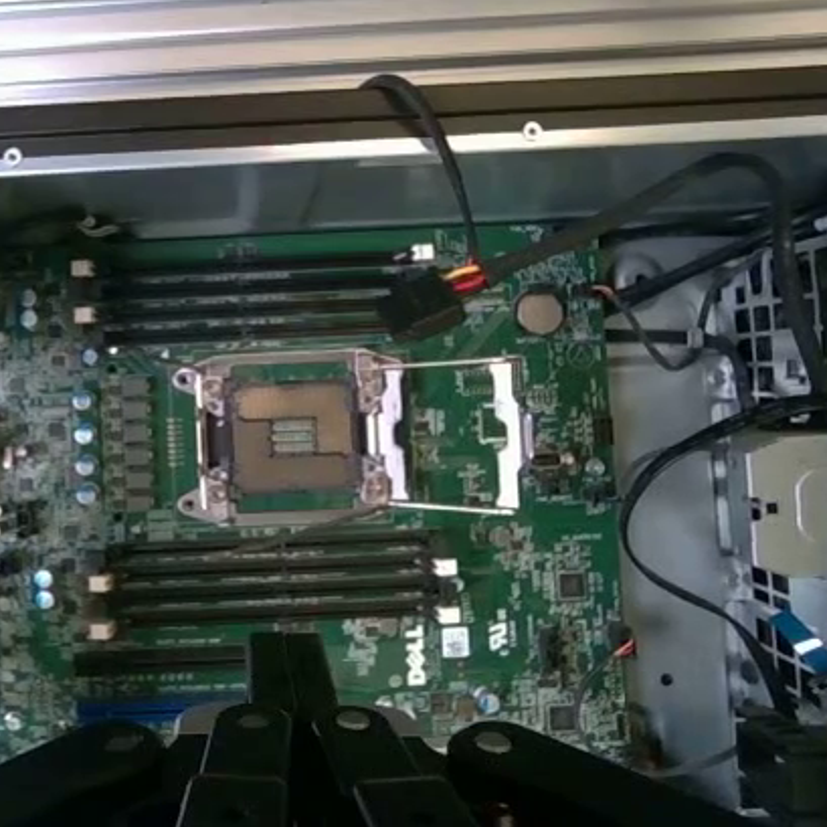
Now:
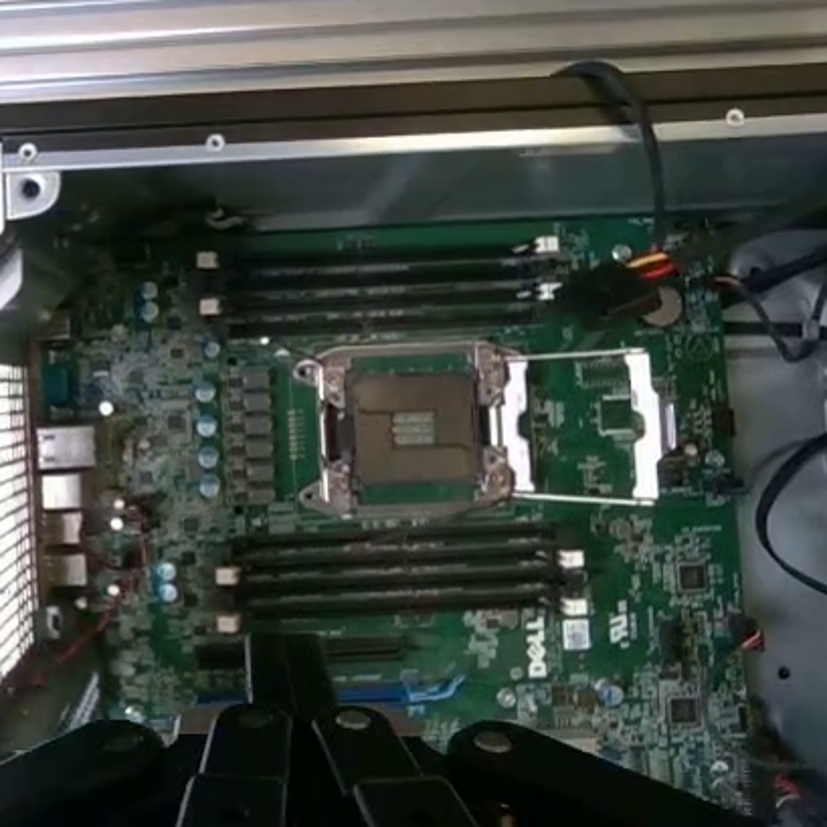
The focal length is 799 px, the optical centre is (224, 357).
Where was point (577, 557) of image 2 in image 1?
[450, 565]
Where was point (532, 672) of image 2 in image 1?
[411, 680]
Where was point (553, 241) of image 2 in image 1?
[428, 249]
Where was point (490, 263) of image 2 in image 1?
[371, 271]
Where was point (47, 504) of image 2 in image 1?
out of view
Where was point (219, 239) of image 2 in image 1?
[95, 247]
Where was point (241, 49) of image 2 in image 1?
[128, 57]
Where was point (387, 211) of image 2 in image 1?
[260, 219]
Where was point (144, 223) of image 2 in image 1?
[18, 231]
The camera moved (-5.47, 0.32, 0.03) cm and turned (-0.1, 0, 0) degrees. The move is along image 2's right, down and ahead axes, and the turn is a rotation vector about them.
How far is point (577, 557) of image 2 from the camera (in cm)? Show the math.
Same point in image 1: (450, 565)
Lens distortion: small
Without the rotation = (450, 565) rotated by (0.1, 0, 0) degrees = (450, 564)
Shift in x = 450 - 577 = -127 px
Pixels from centre = 450 - 224 = 226 px
Depth = (focal length × move right - pixels from centre × move ahead) / shift = (799 × (-5.47) - 226 × 0.03) / (-127) = (-4370.53 - 6.78) / (-127) = -4377.31 / (-127) = 34.5 cm
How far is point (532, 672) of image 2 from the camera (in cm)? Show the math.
Same point in image 1: (411, 680)
Lens distortion: small
Without the rotation = (411, 680) rotated by (0.1, 0, 0) degrees = (411, 678)
Shift in x = 411 - 532 = -121 px
Pixels from centre = 411 - 224 = 187 px
Depth = (focal length × move right - pixels from centre × move ahead) / shift = (799 × (-5.47) - 187 × 0.03) / (-121) = (-4370.53 - 5.61) / (-121) = -4376.14 / (-121) = 36.2 cm
